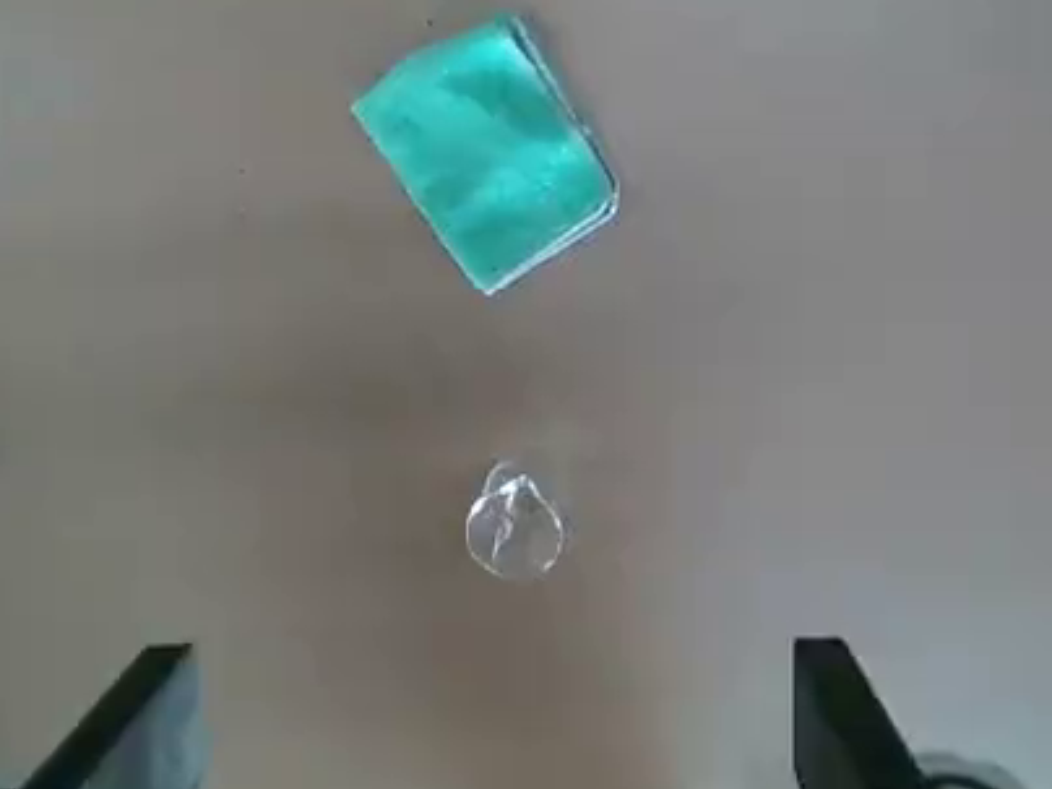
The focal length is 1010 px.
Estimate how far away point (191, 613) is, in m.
0.72
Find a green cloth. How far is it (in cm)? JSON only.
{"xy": [490, 152], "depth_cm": 62.1}
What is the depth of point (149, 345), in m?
0.68
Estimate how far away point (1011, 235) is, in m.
0.63
